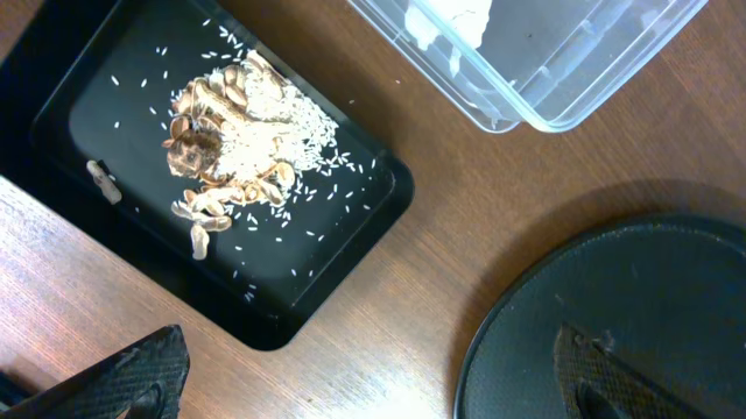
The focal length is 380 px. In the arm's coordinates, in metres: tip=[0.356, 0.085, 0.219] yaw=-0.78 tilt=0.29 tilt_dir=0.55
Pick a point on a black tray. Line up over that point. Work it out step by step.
Black tray: pixel (65, 103)
Spot straight below the gripper: (354, 203)
Gap right in the image ≈ -0.222 m
Gap up in the image ≈ 0.080 m
Image right, in the arm's axes = (cos(yaw), sin(yaw)) = (cos(-0.78), sin(-0.78)) = (0.711, -0.703)
Image up, in the arm's axes = (-sin(yaw), cos(yaw)) = (0.703, 0.711)
Move = gap right × image right + gap up × image up = -0.222 × (0.711, -0.703) + 0.080 × (0.703, 0.711) = (-0.102, 0.213) m
Target = tip + move = (0.356, 0.085) + (-0.102, 0.213) = (0.254, 0.298) m
Distance to move = √((-0.102)² + 0.213²) = 0.236 m
Lined up before moving (within 0.02 m)? 0.236 ≥ 0.02, so no
